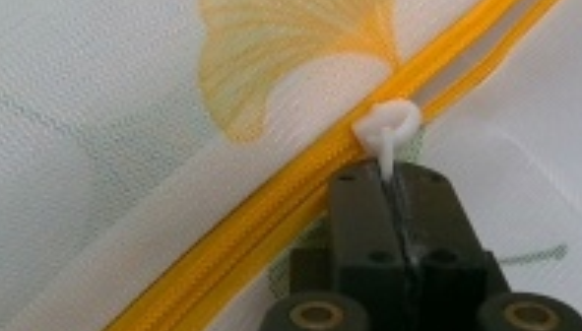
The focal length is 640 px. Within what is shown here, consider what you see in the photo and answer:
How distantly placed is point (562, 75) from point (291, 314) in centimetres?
11.4

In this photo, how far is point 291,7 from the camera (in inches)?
5.10

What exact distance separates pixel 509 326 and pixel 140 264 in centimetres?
5.4

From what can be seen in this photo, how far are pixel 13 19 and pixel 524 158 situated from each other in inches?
4.19

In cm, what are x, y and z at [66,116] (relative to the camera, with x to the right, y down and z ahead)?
(-3.8, -0.8, 11.2)

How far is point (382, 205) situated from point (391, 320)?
0.80 inches

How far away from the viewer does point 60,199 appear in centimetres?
10.6

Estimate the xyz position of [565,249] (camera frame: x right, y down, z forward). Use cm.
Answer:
(6.2, 1.9, 14.1)

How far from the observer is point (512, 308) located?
0.229ft

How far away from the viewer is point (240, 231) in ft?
0.34

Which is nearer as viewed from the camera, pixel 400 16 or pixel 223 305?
pixel 223 305

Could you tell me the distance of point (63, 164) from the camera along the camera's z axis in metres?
0.11

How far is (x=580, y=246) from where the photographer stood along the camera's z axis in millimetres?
145

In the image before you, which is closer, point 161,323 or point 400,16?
point 161,323

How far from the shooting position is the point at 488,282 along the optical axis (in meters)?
0.08

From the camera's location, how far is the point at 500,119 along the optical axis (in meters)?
0.14

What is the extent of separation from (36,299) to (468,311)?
0.06m

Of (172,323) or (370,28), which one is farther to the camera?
(370,28)

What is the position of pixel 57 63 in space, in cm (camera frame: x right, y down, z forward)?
(-4.0, -1.7, 11.3)

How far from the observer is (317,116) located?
11.2cm
